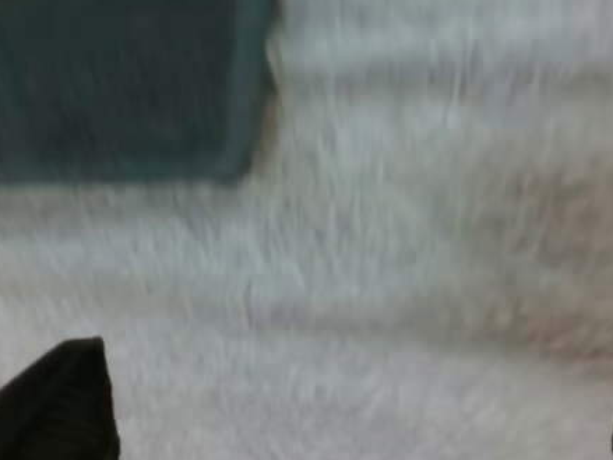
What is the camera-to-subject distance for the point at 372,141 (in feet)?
0.776

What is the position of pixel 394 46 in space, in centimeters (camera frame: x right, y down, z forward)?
(2.4, -5.1, 23.3)

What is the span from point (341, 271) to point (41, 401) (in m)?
0.156

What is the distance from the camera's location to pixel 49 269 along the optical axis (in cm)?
28.5

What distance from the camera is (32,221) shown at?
0.287 m

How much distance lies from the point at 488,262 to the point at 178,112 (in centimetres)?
10.6

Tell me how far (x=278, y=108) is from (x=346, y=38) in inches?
1.12

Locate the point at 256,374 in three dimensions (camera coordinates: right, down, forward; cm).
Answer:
(-1.5, 4.3, 25.4)

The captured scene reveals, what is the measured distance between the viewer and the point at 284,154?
248 millimetres

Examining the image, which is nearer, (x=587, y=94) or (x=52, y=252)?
(x=587, y=94)

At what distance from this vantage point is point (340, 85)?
0.788 feet

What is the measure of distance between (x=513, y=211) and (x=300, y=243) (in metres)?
0.062

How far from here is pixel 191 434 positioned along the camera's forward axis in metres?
0.263

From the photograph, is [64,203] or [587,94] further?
[64,203]

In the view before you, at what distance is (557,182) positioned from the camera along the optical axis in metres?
0.216

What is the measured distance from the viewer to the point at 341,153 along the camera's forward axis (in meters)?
0.240

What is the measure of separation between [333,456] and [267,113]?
100 mm

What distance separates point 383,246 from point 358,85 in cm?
4.6

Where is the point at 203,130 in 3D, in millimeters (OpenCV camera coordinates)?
(-32, -30, 259)

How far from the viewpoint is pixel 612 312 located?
0.694 feet
